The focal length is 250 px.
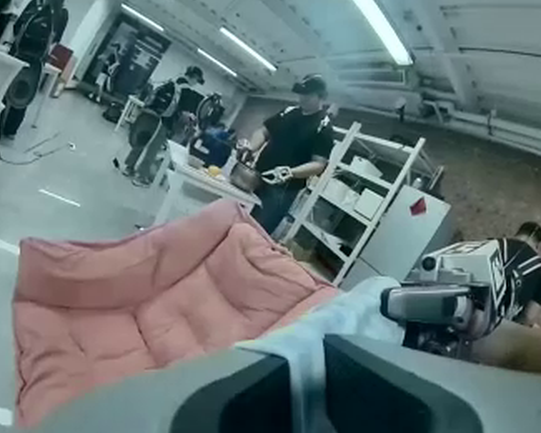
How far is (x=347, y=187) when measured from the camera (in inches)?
114.45

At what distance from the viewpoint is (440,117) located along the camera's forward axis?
2.49 meters

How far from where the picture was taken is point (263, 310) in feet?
2.46

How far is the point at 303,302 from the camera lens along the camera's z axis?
2.251 ft

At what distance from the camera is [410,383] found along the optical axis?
59 millimetres

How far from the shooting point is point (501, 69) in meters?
1.55

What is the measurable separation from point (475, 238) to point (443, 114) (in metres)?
1.55

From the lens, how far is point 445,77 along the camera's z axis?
225.1cm

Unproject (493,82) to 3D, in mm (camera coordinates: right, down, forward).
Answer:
(2227, -1396, 1777)

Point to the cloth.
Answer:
(310, 370)

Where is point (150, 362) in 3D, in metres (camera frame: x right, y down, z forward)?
(-0.365, 0.426, 0.676)

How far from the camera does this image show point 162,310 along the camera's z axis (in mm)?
803

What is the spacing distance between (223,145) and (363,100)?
3.04 m

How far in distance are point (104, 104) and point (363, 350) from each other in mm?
6578

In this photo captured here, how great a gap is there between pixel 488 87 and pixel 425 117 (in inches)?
37.86

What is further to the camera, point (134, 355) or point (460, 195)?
point (460, 195)

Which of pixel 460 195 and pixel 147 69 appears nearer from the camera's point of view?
pixel 460 195

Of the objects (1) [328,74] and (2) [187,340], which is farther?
(1) [328,74]
